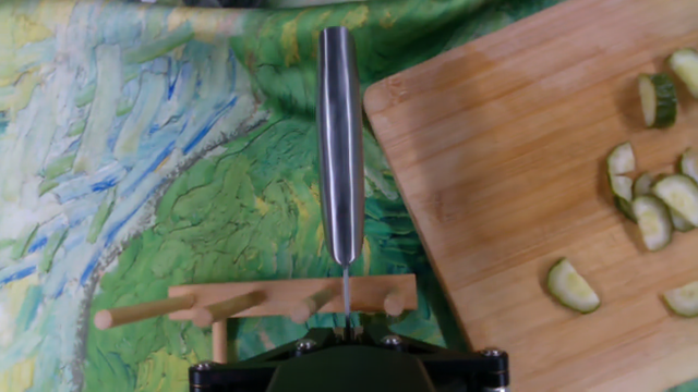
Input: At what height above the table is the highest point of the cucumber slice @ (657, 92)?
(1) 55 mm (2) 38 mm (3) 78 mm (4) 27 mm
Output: (4)
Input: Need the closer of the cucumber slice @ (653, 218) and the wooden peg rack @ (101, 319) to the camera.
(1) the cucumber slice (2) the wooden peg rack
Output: (2)
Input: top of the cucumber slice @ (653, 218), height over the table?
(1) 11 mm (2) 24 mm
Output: (2)
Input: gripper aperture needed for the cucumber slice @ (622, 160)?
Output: 17 mm
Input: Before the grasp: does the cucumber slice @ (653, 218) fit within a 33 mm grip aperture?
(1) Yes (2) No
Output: (1)
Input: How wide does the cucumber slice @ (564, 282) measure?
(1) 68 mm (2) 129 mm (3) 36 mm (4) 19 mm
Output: (4)
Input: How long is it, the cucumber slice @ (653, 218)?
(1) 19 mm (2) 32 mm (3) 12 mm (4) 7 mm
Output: (2)
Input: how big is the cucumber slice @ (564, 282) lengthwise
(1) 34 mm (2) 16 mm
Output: (1)
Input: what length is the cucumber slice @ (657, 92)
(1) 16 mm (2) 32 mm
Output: (2)
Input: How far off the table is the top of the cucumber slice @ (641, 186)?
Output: 18 mm
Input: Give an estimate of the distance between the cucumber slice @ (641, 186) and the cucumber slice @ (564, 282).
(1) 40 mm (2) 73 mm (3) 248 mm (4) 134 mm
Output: (2)
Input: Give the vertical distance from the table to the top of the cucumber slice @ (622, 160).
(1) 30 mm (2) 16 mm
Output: (2)
